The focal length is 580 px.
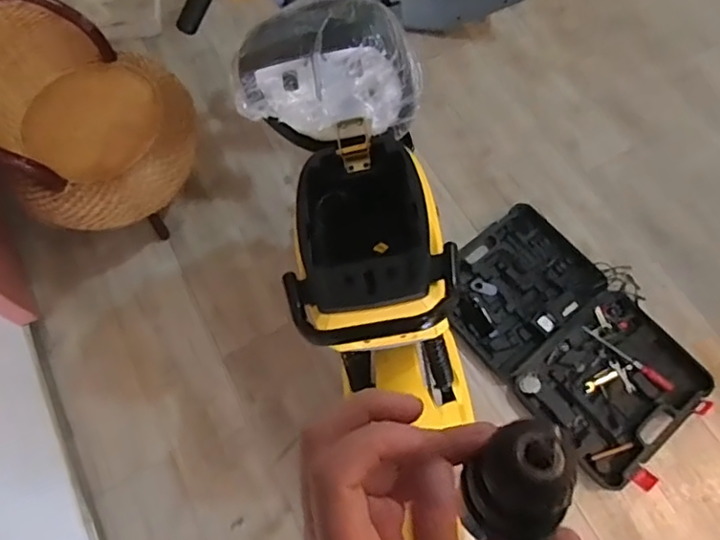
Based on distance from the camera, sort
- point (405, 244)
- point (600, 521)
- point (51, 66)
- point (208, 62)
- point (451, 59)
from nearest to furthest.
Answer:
point (405, 244) < point (51, 66) < point (600, 521) < point (208, 62) < point (451, 59)

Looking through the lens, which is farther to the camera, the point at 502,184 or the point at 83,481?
the point at 502,184

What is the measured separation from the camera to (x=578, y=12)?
204.1 cm

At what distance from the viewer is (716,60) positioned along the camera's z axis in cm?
197.1

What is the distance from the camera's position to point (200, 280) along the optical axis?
1530 mm

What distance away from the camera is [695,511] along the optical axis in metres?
1.51

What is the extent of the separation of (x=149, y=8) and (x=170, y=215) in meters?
0.70

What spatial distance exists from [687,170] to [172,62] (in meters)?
1.64

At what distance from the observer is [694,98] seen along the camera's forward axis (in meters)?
2.05

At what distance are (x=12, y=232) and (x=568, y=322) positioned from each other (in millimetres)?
1454

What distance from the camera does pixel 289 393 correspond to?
4.947 feet

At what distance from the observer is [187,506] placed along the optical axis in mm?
1369

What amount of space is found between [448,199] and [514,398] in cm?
57.4

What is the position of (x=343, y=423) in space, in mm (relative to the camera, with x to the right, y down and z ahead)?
(-8, 66, 259)

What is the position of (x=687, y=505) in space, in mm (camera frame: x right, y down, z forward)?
(786, 564, 1517)

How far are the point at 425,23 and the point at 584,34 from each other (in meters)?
0.61

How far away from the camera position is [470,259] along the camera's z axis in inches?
64.99

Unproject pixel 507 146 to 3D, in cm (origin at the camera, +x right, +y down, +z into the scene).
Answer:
(45.9, -39.3, 184.0)

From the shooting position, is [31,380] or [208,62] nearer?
[31,380]

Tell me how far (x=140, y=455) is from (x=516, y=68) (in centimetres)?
156.1

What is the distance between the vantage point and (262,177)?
169.2cm

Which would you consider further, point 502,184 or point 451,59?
point 451,59

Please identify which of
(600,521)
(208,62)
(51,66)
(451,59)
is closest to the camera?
(51,66)
